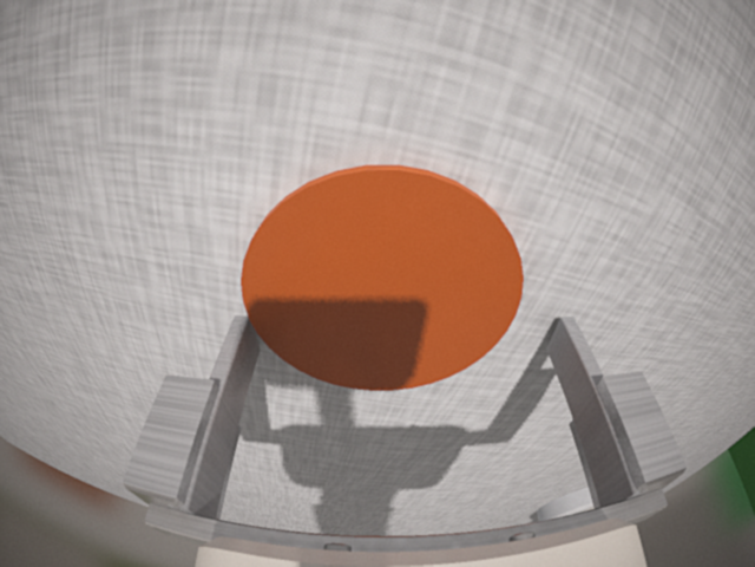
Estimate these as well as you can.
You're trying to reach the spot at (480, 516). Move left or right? Right.
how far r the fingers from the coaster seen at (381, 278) 27 mm.
